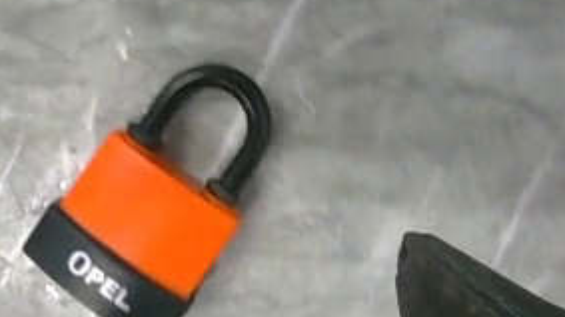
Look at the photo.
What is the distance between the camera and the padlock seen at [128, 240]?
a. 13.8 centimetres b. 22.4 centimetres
b. 22.4 centimetres
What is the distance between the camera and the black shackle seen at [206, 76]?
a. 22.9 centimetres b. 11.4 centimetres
a. 22.9 centimetres
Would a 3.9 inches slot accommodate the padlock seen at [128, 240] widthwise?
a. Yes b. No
a. Yes
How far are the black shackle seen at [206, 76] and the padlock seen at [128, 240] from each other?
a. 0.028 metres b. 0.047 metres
b. 0.047 metres
